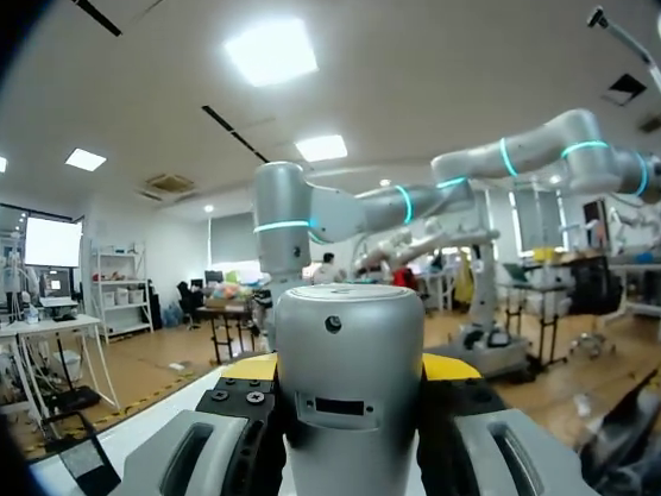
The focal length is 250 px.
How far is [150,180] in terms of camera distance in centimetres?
330.0

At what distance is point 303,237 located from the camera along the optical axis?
1.393ft

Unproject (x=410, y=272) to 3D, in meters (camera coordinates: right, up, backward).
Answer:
(1.311, -0.413, -3.977)

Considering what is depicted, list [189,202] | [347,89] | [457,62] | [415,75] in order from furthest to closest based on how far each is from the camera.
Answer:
[189,202] > [347,89] > [415,75] > [457,62]

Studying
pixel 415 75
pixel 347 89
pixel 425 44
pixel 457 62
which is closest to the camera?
pixel 425 44

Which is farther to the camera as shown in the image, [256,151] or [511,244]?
[511,244]

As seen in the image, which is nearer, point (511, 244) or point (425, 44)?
point (425, 44)

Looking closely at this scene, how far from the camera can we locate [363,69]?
1770mm

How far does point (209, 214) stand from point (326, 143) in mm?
3565

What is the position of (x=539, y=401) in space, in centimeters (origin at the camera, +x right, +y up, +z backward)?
(133.9, -103.3, -98.8)

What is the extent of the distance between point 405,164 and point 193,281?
5225 mm

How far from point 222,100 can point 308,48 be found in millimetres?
1026

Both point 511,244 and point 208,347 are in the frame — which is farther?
point 511,244

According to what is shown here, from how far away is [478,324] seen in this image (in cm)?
194.3

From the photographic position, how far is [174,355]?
2.691m

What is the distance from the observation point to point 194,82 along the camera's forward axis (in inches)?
63.71

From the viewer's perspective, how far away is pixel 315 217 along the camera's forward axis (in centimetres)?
44.3

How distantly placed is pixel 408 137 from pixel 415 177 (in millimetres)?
1432

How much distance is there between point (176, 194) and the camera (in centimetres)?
418.5

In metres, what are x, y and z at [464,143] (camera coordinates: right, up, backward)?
(1.895, 1.526, -3.038)

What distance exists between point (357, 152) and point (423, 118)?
3.864 ft

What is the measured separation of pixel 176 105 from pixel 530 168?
2.726m

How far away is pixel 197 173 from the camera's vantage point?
3.469 meters
